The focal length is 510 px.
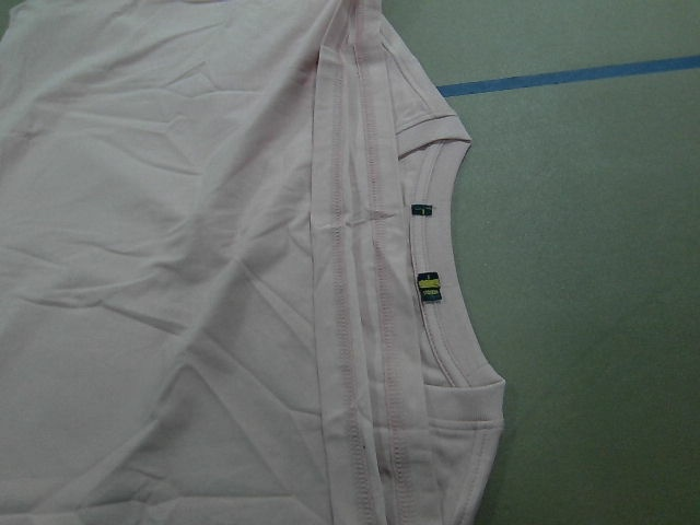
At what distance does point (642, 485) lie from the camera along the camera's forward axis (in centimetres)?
23.6

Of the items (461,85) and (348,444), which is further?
(461,85)

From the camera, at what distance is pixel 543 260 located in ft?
0.94

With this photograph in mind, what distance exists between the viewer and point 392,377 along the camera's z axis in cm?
27.0

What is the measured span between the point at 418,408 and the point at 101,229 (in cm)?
23.2

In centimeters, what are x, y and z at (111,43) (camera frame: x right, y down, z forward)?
(-19.3, -17.5, 40.4)

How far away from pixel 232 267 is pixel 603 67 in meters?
0.28

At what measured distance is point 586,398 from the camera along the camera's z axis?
255mm

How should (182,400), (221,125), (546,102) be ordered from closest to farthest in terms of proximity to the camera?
(182,400), (546,102), (221,125)

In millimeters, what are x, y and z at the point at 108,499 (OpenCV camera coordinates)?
(-126, 124, 262)

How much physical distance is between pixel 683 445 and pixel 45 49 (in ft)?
1.69

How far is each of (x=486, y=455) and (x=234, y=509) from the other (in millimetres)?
128

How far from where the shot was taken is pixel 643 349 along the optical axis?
0.26 m

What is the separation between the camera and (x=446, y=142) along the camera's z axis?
32.7 cm

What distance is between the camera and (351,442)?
0.26 meters

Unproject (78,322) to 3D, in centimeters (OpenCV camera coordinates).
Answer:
(-16.5, 3.7, 30.6)

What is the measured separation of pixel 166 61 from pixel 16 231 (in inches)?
6.47

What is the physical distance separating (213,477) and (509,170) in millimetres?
244

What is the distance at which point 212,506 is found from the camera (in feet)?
0.84

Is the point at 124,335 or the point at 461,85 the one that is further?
the point at 461,85

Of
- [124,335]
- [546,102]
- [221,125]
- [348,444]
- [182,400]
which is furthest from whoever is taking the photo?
[221,125]

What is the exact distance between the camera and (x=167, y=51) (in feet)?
1.29

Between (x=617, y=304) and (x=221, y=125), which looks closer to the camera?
(x=617, y=304)
